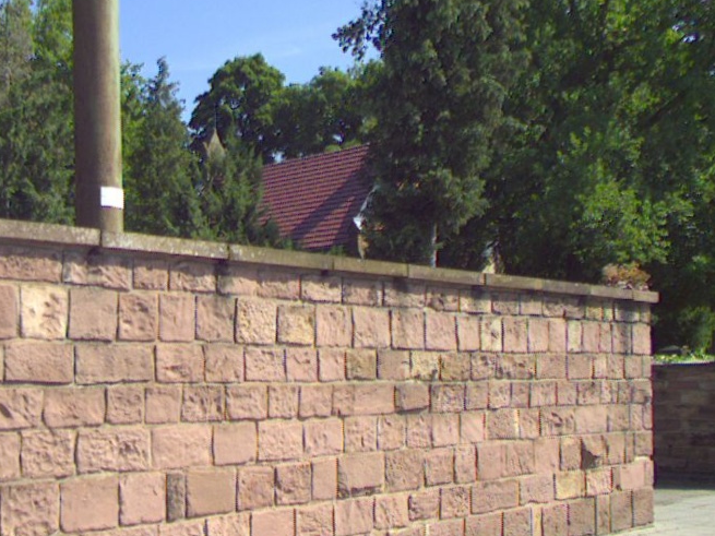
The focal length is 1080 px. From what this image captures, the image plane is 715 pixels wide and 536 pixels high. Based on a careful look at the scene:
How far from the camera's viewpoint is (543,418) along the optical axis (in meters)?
8.57

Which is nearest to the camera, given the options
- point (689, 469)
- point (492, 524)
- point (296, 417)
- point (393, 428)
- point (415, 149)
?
point (296, 417)

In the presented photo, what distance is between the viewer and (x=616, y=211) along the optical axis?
27.4 meters

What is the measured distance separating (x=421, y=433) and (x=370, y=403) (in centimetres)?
59

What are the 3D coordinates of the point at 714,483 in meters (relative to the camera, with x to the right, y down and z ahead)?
(4.08, 2.47, 13.85)

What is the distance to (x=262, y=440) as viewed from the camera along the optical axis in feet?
19.8

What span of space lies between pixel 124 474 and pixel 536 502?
4.04 metres

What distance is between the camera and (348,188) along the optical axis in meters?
50.7

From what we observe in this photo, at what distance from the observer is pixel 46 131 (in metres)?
24.4

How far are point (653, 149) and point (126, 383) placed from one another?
26002 millimetres

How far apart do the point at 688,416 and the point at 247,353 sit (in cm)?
1023

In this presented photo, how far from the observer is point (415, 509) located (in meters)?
7.18

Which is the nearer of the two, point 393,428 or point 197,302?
point 197,302

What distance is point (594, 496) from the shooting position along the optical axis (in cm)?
908

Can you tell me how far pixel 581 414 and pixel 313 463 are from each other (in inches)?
131

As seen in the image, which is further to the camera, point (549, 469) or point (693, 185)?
point (693, 185)

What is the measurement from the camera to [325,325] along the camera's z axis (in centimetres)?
655

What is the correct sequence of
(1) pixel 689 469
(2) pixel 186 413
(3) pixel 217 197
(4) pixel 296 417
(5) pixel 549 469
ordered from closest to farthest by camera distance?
(2) pixel 186 413, (4) pixel 296 417, (5) pixel 549 469, (1) pixel 689 469, (3) pixel 217 197

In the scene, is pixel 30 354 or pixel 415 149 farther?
pixel 415 149

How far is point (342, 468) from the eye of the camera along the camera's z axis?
655 cm

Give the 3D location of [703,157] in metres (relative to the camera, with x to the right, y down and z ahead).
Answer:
(8.49, -2.61, 30.55)

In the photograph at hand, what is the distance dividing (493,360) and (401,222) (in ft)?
36.3

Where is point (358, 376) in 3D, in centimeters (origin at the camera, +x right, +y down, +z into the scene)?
(-1, 64, 677)
